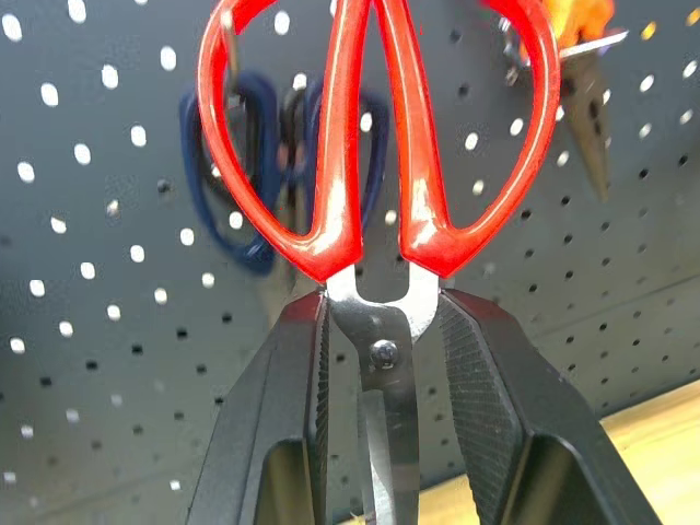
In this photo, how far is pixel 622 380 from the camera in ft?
0.993

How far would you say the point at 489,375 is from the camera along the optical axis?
69 millimetres

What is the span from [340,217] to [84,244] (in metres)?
0.137

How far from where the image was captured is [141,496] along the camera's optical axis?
0.799ft

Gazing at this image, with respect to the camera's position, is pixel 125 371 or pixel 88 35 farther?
pixel 125 371

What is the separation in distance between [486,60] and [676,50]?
0.099m

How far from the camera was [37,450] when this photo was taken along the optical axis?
0.216m

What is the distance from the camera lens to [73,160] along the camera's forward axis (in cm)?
16.4

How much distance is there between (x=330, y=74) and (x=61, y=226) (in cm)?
13.9

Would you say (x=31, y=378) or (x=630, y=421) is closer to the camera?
(x=31, y=378)

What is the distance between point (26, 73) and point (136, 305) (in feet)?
0.322

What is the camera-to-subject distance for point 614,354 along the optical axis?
29.0 centimetres

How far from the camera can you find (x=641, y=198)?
9.29 inches

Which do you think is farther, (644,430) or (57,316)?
(644,430)

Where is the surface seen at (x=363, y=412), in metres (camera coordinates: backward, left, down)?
(-0.099, -0.003, 0.034)

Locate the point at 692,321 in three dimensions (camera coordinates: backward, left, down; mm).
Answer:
(-297, -241, 40)

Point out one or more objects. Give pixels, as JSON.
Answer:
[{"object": "blue-handled scissors", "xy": [258, 256]}]

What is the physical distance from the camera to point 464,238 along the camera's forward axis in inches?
3.75
